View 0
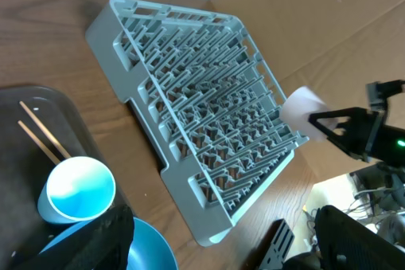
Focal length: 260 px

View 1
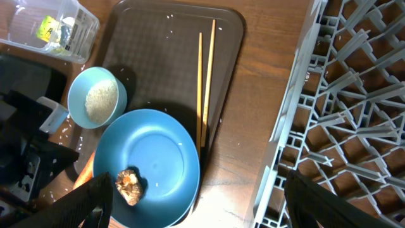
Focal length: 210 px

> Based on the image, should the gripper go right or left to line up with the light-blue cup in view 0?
Left
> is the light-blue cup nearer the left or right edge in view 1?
Left
